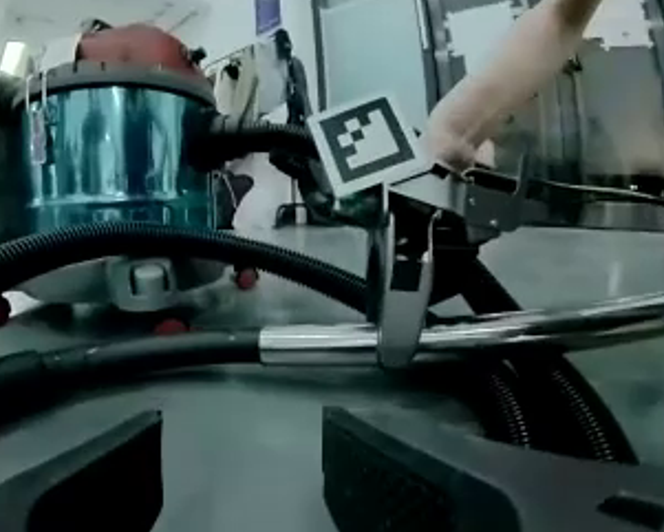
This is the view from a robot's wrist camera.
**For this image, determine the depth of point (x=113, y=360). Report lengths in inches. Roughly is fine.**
10

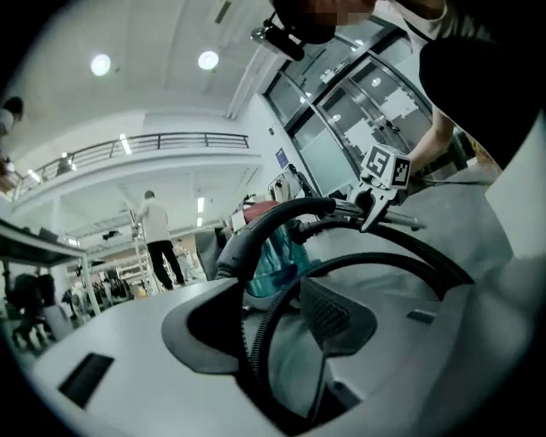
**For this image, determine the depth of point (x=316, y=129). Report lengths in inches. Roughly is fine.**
92

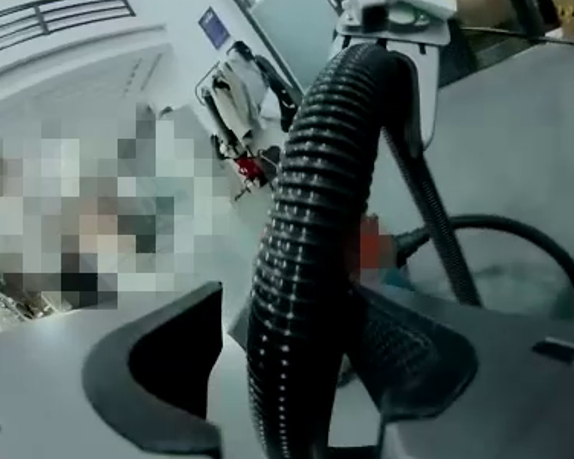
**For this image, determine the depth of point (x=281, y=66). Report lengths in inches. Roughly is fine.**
92

